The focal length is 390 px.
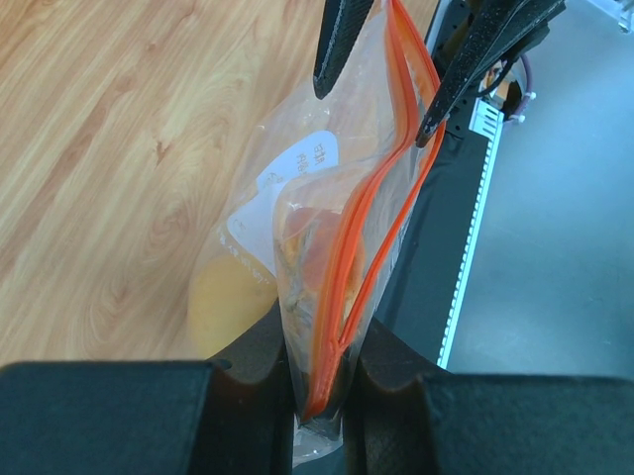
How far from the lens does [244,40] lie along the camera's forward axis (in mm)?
411

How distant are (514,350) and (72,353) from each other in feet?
1.403

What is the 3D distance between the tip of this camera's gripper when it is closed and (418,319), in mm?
272

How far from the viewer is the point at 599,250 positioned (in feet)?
1.607

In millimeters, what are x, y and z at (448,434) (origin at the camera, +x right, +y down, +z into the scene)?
(10, 16, 31)

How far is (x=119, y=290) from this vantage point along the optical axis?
325 millimetres

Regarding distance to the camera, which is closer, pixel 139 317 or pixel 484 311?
pixel 139 317

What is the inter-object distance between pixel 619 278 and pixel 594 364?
12.1 centimetres

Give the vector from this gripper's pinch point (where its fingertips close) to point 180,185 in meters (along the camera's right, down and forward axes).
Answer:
(-0.132, -0.072, 0.210)

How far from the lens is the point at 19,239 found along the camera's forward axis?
0.312m

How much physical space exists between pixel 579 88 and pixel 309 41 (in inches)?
15.68

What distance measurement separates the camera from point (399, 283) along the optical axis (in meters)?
0.399

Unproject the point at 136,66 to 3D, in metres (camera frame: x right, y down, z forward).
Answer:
(-0.182, -0.168, 0.371)

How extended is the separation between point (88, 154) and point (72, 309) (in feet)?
0.445

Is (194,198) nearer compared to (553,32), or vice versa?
(194,198)

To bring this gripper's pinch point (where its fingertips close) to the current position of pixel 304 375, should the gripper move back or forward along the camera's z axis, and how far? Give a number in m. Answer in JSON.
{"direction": "back", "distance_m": 0.060}

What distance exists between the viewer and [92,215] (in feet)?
1.087

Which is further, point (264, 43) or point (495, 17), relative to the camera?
point (264, 43)

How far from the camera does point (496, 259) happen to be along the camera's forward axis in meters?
0.440

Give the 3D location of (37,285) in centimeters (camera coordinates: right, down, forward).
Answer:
(-23.1, 3.6, 30.8)

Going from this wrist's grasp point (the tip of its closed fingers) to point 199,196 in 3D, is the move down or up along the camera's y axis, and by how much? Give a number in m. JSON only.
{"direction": "up", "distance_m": 0.062}

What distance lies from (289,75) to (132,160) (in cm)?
18.7

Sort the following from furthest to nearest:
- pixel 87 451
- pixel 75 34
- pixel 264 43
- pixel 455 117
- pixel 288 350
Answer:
1. pixel 455 117
2. pixel 264 43
3. pixel 75 34
4. pixel 288 350
5. pixel 87 451

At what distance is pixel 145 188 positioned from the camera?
349 mm

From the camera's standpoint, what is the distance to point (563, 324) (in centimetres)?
44.9

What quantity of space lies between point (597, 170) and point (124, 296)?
59.5 centimetres

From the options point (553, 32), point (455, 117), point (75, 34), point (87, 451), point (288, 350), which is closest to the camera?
point (87, 451)
